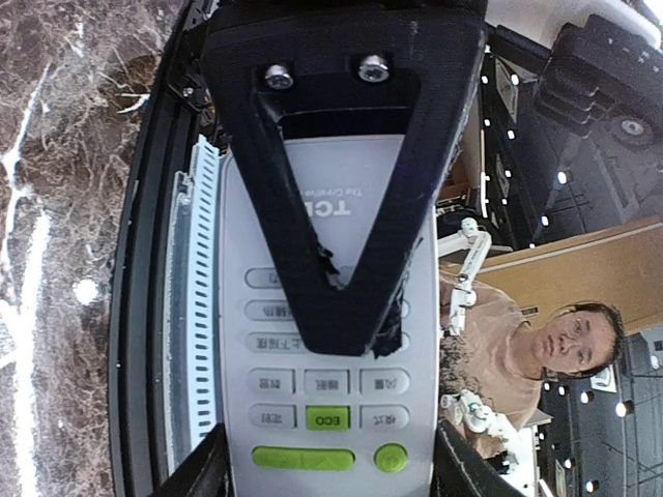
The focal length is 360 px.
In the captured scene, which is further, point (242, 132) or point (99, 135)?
point (99, 135)

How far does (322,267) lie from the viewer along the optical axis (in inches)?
3.12

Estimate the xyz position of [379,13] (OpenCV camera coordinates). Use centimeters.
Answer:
(1.2, -4.9, 6.2)

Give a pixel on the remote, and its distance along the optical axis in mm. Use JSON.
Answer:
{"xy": [326, 413], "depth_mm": 79}

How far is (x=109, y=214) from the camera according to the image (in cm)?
26.1

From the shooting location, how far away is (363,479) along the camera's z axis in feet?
0.255

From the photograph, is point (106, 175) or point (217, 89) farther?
point (106, 175)

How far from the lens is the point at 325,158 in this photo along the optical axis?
0.277 feet

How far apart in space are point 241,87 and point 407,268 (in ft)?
0.181

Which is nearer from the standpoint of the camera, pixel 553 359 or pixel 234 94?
pixel 234 94

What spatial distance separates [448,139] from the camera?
0.217ft

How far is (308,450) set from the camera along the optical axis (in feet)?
0.259

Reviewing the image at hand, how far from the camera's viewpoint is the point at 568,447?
12.453 feet

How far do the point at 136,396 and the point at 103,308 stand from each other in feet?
0.247

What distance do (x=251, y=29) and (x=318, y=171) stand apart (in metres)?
0.038

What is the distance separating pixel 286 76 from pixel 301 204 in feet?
0.095

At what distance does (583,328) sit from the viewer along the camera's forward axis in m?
0.649

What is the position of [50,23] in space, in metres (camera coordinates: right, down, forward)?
(-0.242, -0.201, 0.205)
